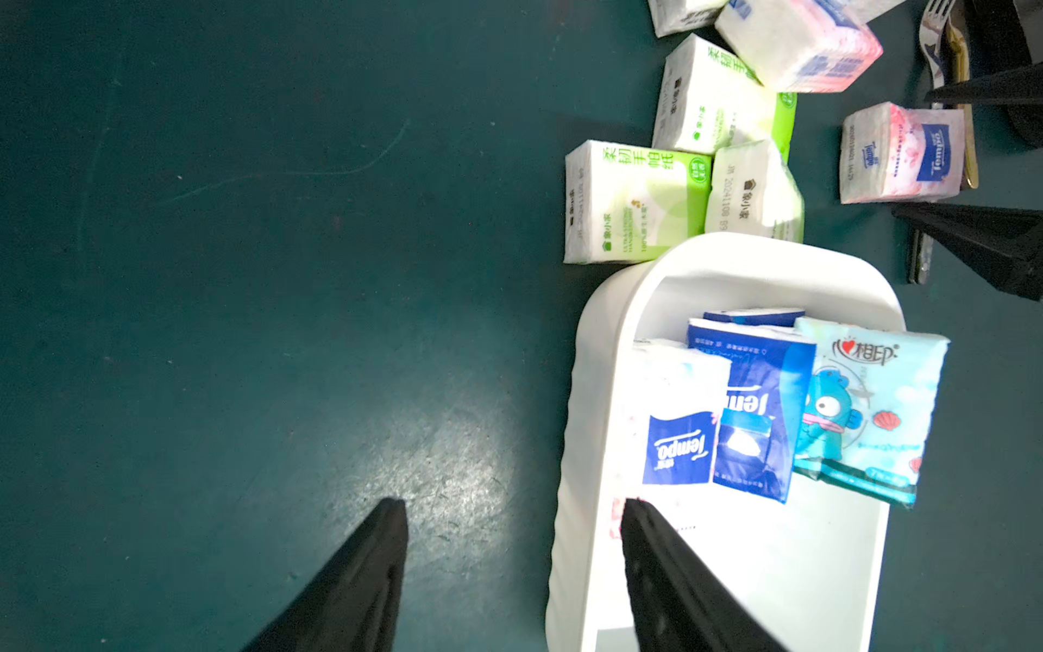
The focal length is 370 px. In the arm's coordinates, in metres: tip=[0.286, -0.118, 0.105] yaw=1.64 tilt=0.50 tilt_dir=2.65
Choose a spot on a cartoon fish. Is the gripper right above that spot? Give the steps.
Cartoon fish: pixel (831, 415)
Where the gripper would land: (466, 415)
Gap right in the image: about 0.156 m
Gap up in the image: about 0.004 m
Image right, in the arm's axes = (cos(yaw), sin(yaw)) = (cos(1.64), sin(1.64)) = (-0.069, 0.998)
Image up, in the arm's axes = (-sin(yaw), cos(yaw)) = (-0.998, -0.069)
Move = gap right * image right + gap up * image up = 0.156 * (-0.069, 0.998) + 0.004 * (-0.998, -0.069) = (-0.015, 0.155) m
Target = tip + move = (0.286, -0.118) + (-0.015, 0.155) = (0.271, 0.037) m
Length of the move = sqrt((-0.015)^2 + 0.155^2) = 0.156 m
Lined up (within 0.02 m)? 0.156 >= 0.02, so no
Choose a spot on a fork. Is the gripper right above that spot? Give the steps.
Fork: pixel (921, 250)
Where the gripper would land: (466, 415)
Gap right in the image: about 0.325 m
Gap up in the image: about 0.085 m
Image right, in the arm's axes = (cos(yaw), sin(yaw)) = (cos(1.64), sin(1.64)) = (-0.069, 0.998)
Image up, in the arm's axes = (-sin(yaw), cos(yaw)) = (-0.998, -0.069)
Move = gap right * image right + gap up * image up = 0.325 * (-0.069, 0.998) + 0.085 * (-0.998, -0.069) = (-0.107, 0.318) m
Target = tip + move = (0.286, -0.118) + (-0.107, 0.318) = (0.179, 0.200) m
Length of the move = sqrt((-0.107)^2 + 0.318^2) = 0.336 m
Lined up (within 0.02 m)? 0.336 >= 0.02, so no
